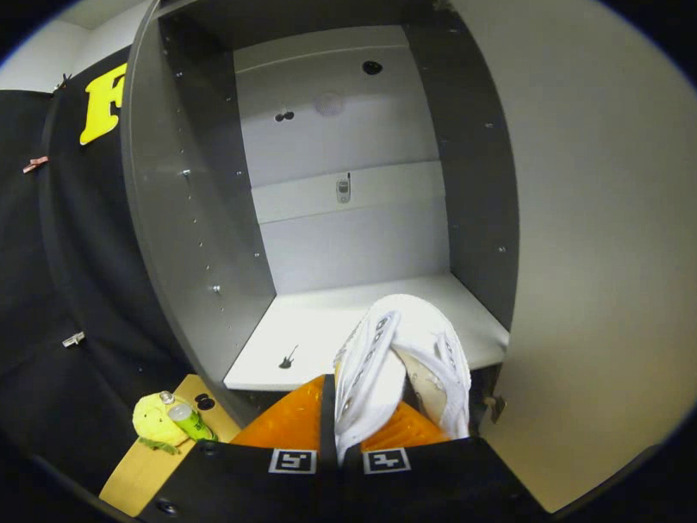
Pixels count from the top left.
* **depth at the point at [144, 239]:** 19.5 centimeters.
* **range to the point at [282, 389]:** 27.2 centimeters.
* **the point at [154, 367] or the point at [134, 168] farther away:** The point at [154, 367].
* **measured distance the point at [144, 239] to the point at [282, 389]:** 22.1 centimeters.
